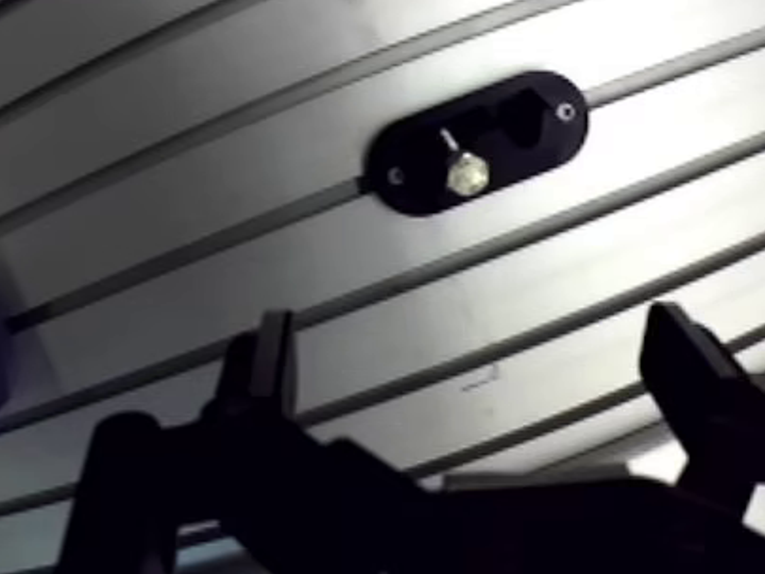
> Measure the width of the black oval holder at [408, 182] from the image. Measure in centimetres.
Approximately 4.5 cm.
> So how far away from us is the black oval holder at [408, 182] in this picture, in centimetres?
31.9 cm or so.
